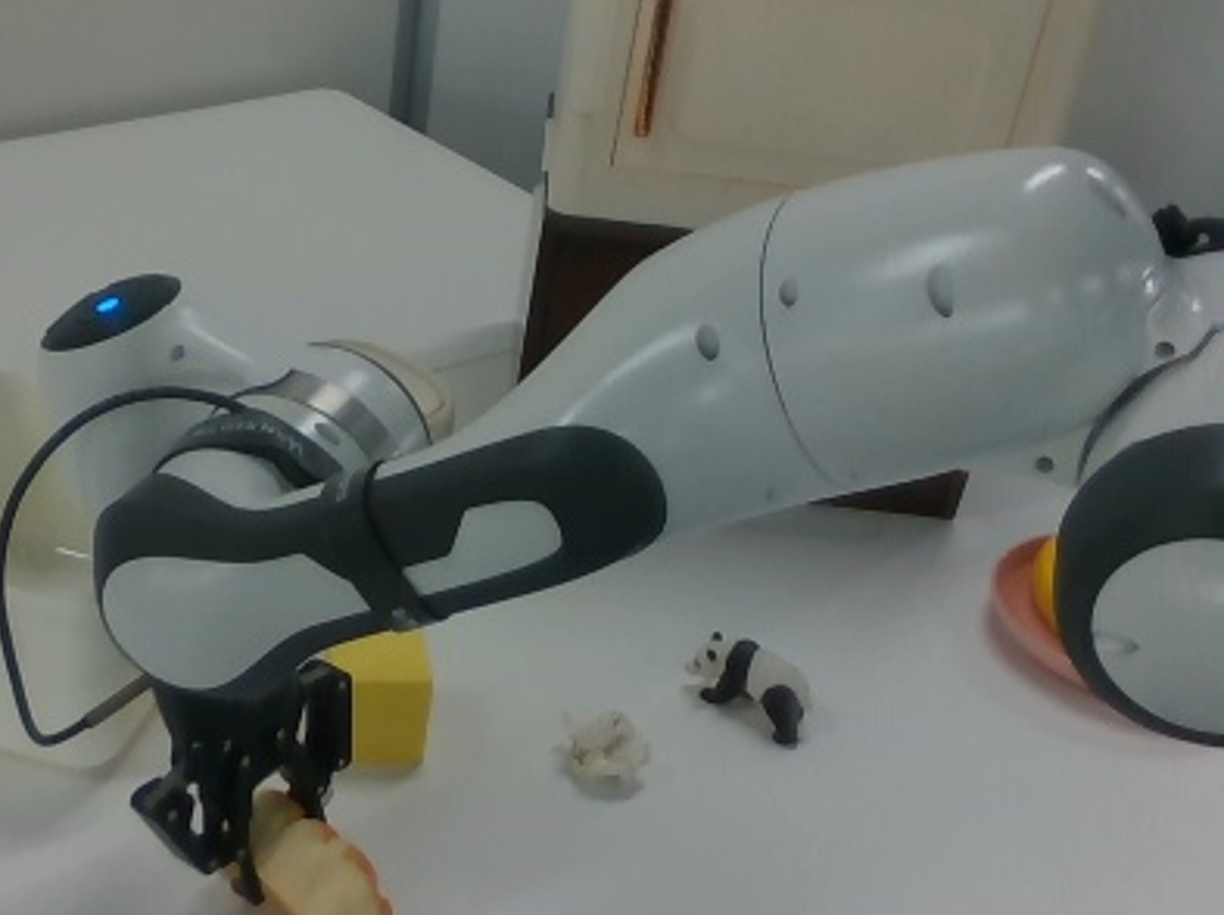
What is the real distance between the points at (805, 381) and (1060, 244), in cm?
9.0
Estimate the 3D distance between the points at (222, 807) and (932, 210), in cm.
52.2
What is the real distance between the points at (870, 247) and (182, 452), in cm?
30.1
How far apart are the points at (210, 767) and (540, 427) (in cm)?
36.5
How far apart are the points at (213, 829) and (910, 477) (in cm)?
47.9
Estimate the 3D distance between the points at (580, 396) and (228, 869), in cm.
43.6
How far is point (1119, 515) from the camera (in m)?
0.56
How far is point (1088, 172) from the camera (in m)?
0.61
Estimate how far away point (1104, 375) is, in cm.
60.1
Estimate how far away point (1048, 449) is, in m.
0.64
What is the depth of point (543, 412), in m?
0.67
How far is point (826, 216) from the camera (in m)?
0.64
